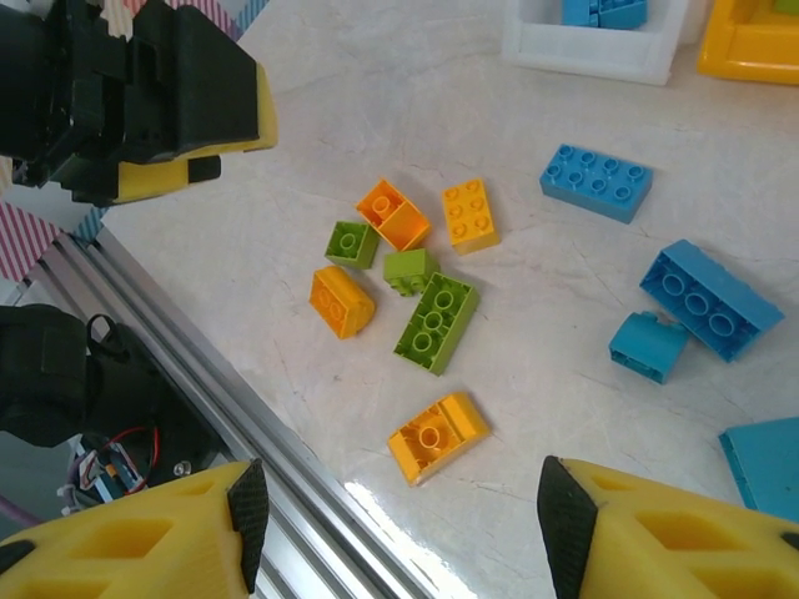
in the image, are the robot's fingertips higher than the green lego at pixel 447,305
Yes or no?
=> No
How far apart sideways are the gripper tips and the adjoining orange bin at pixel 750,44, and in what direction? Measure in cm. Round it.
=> 21 cm to the right
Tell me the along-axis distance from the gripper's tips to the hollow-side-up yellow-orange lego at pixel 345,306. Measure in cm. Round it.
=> 24 cm
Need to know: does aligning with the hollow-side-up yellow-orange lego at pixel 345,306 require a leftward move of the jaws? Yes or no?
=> Yes
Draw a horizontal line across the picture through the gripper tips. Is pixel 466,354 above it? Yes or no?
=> Yes
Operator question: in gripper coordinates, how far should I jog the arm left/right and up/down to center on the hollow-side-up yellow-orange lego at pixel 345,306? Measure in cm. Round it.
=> 4 cm to the left; 8 cm down
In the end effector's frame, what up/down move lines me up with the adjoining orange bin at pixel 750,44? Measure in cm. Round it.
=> 8 cm up
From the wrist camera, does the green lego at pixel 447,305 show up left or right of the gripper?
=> Right
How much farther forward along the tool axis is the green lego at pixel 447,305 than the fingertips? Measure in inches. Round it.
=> 9 in
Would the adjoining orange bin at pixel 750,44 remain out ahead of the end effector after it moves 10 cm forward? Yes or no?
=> Yes
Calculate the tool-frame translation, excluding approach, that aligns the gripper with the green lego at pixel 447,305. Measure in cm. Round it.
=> 3 cm to the right; 8 cm down
